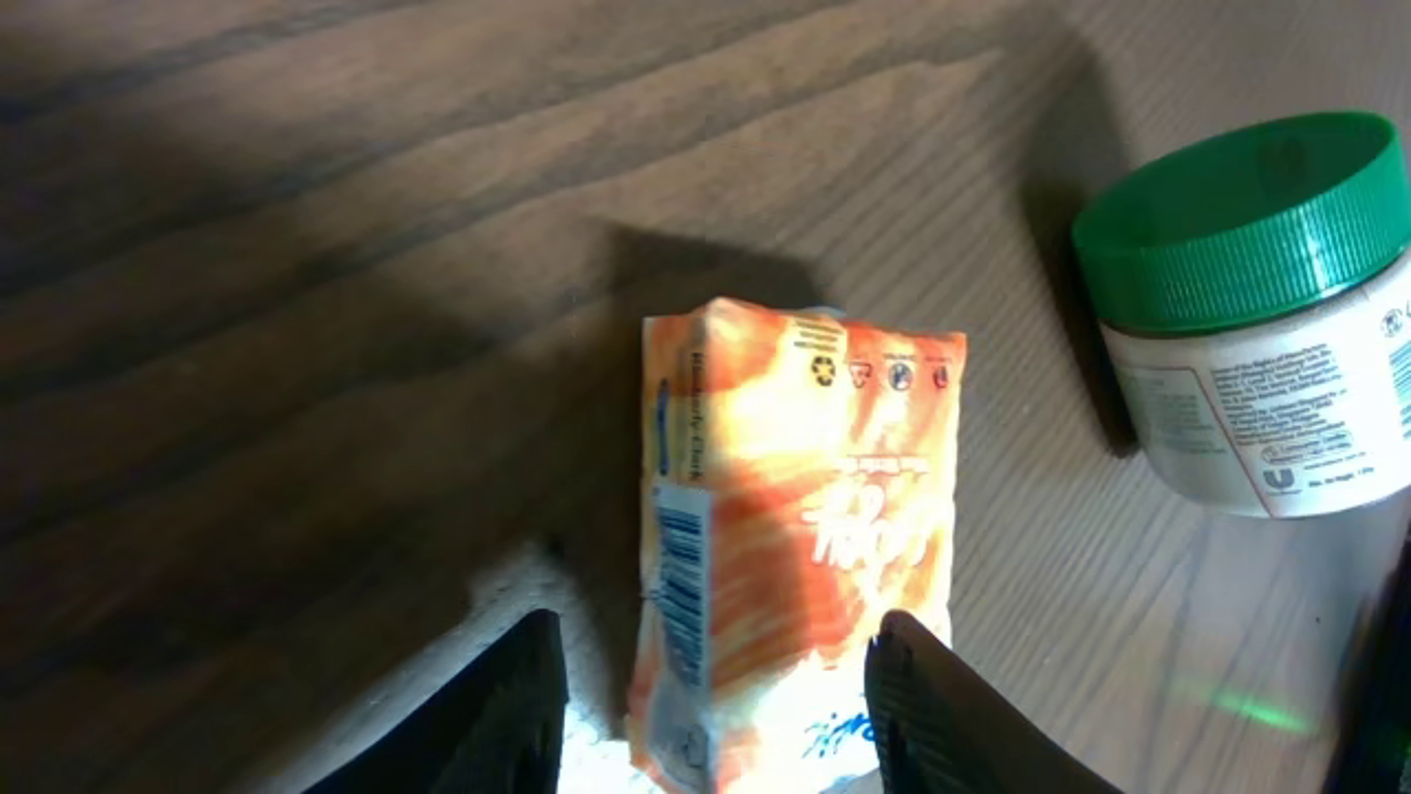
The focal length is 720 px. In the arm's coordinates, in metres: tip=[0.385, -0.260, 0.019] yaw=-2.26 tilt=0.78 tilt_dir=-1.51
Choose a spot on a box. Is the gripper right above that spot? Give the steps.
Box: pixel (1257, 309)
Spot straight below the gripper: (672, 637)
Error right in the picture ≈ 0.134 m
Error up in the picture ≈ 0.056 m
Picture right, in the arm's axes = (cos(yaw), sin(yaw)) = (cos(-2.26), sin(-2.26)) = (-0.636, -0.772)
Picture up, in the arm's axes = (-sin(yaw), cos(yaw)) = (0.772, -0.636)
Move = error right × picture right + error up × picture up = 0.134 × (-0.636, -0.772) + 0.056 × (0.772, -0.636) = (-0.042, -0.139) m
Target = tip + move = (0.385, -0.260) + (-0.042, -0.139) = (0.343, -0.399) m
Length of the move = √((-0.042)² + (-0.139)²) = 0.145 m
Lined up (within 0.02 m)? 0.145 ≥ 0.02, so no
